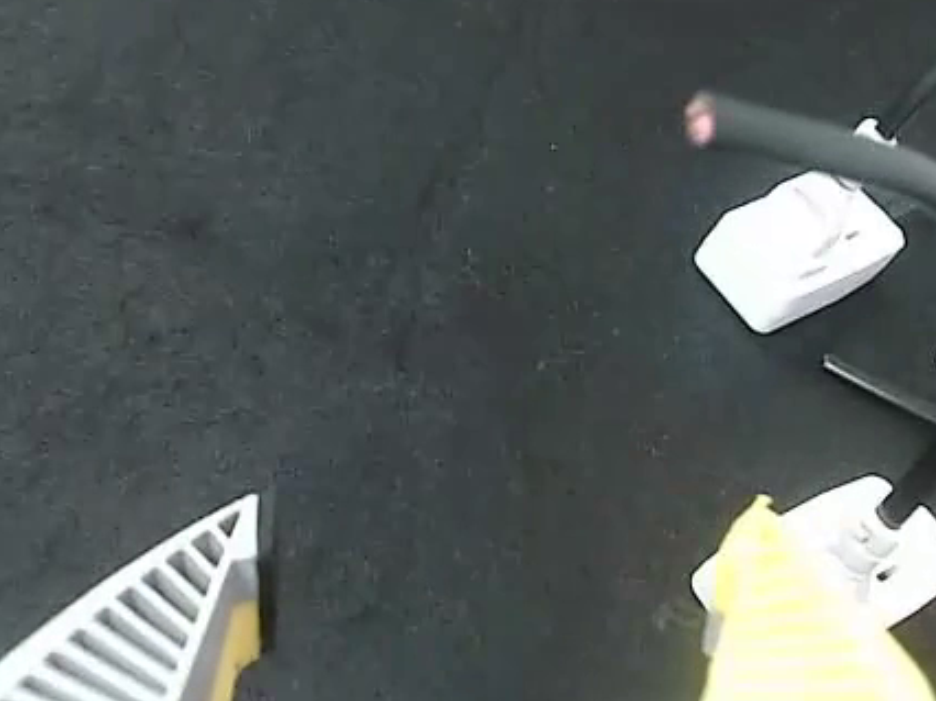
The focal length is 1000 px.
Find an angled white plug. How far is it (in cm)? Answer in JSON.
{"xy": [789, 253], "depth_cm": 25.6}
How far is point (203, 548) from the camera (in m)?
0.12
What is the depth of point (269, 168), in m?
0.28
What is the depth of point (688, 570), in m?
0.23
